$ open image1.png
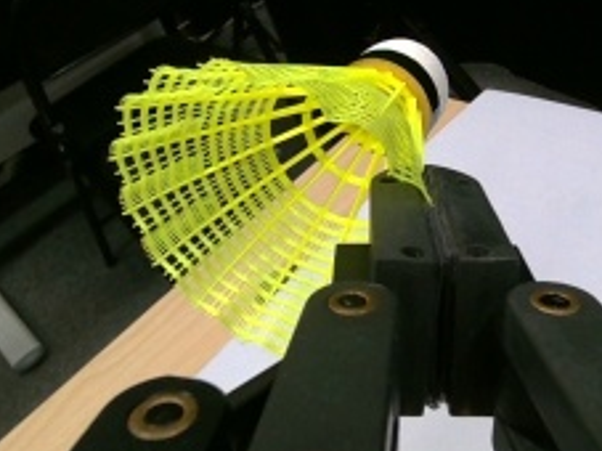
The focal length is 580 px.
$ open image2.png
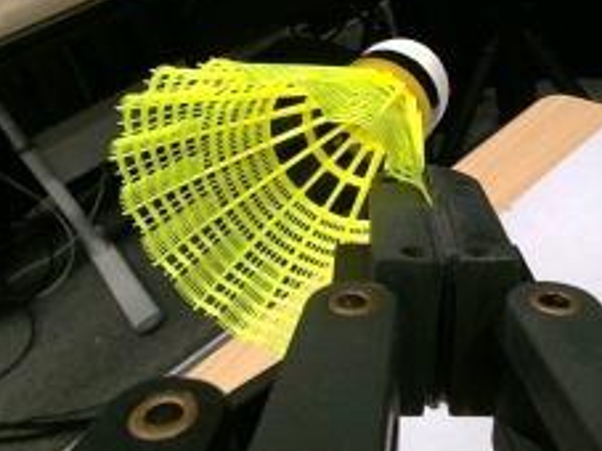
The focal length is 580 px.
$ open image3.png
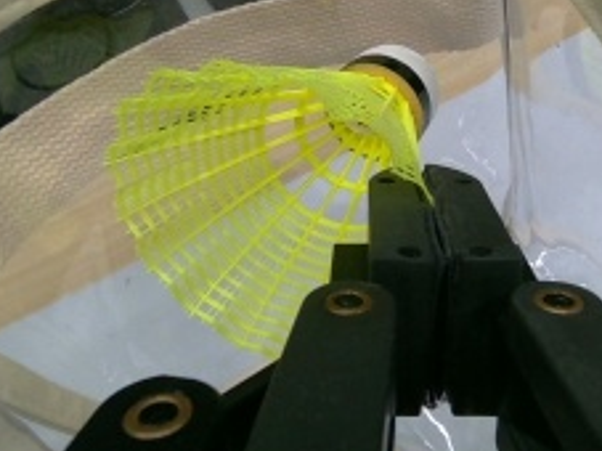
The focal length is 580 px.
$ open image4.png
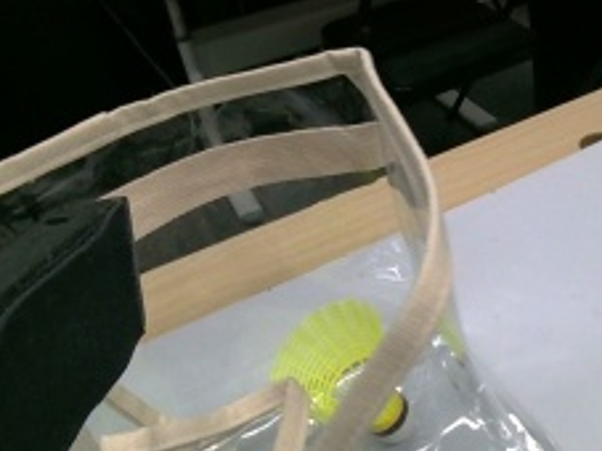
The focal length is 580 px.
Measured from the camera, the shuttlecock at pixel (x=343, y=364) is 30.8 cm away.
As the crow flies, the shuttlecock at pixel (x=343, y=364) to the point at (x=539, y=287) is 15.7 cm.
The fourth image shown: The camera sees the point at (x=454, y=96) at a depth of 174.4 cm.
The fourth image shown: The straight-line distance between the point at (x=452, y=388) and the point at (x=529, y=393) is 4.4 cm.
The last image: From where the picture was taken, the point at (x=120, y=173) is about 27.7 cm away.
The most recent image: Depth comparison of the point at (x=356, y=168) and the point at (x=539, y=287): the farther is the point at (x=539, y=287).
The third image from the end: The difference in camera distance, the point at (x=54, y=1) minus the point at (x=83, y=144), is -58.6 cm.
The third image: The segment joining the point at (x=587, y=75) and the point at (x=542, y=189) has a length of 9.4 cm.
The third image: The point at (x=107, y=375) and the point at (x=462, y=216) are 24.5 cm apart.
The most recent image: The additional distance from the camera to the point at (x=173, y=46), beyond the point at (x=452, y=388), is 138.4 cm.
